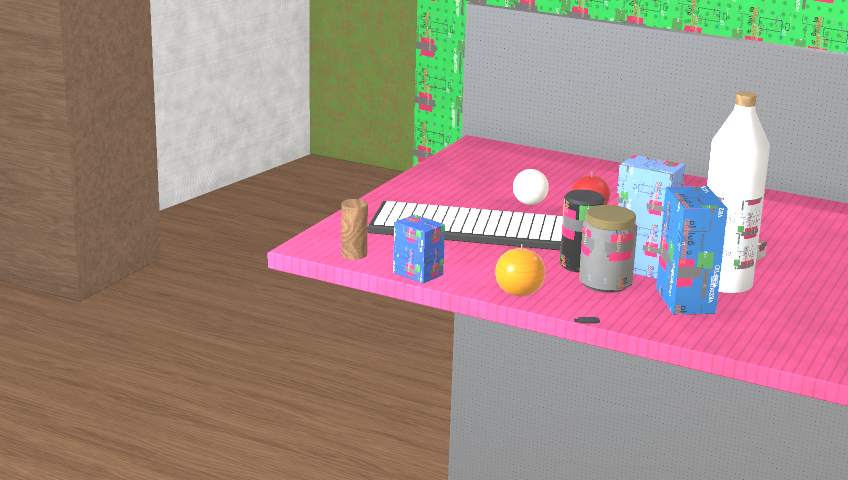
Guess how far pixel [504, 162] is from the lens. (Unit: meters) Round it.
Answer:
Looks like 2.8 meters.
please estimate depth for the cylinder at [354, 229]
(Unit: meters) Round it.
Answer:
It's 2.3 meters away.
Camera distance of pixel [789, 407] in meters? Round it.
Answer:
Depth: 2.8 meters.
